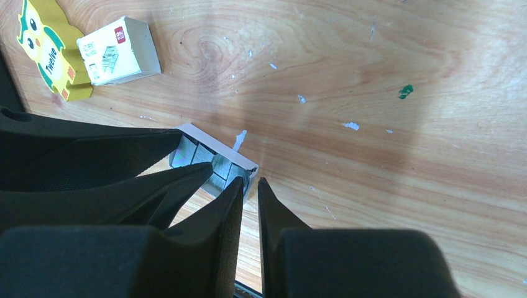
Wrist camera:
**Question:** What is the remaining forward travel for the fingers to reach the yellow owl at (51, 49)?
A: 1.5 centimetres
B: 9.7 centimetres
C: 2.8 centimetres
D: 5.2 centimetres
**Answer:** B

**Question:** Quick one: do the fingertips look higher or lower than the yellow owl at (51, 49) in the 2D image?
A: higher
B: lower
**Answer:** B

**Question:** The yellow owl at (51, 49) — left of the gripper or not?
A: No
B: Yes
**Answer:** B

